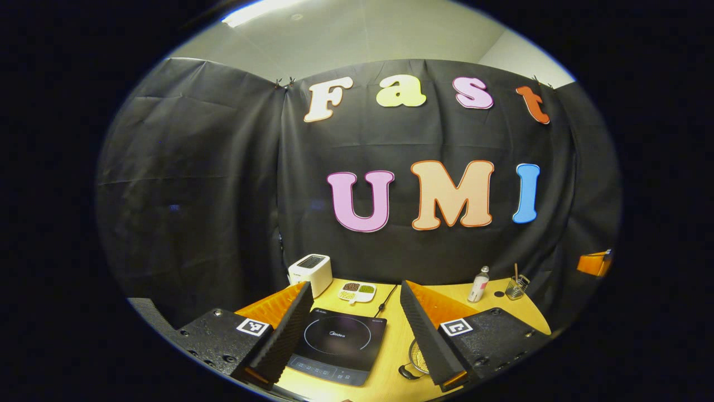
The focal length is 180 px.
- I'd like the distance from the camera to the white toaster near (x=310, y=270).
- The white toaster near (x=310, y=270) sits about 66.4 cm away.
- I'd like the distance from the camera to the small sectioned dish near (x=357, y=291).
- The small sectioned dish near (x=357, y=291) sits about 69.9 cm away.
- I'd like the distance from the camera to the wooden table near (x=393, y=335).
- The wooden table near (x=393, y=335) sits about 41.7 cm away.
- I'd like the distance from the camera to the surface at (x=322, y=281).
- The surface at (x=322, y=281) sits about 71.6 cm away.
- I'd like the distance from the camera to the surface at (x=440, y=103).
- The surface at (x=440, y=103) sits about 60.2 cm away.
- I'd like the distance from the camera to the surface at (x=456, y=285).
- The surface at (x=456, y=285) sits about 65.2 cm away.
